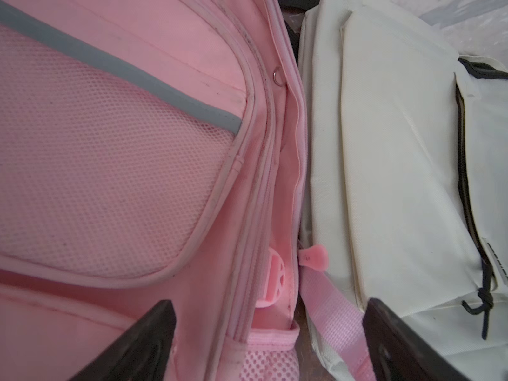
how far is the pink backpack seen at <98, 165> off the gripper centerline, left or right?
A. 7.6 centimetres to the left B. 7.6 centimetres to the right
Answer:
A
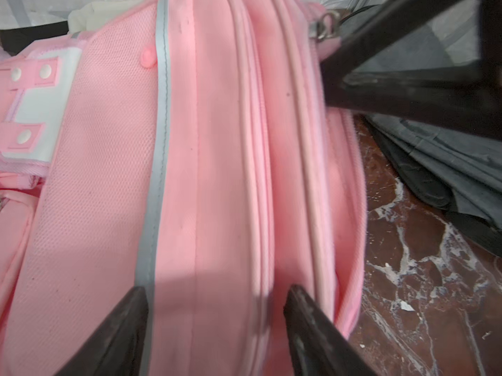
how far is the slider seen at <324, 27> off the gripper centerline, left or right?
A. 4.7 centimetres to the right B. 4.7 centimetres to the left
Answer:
A
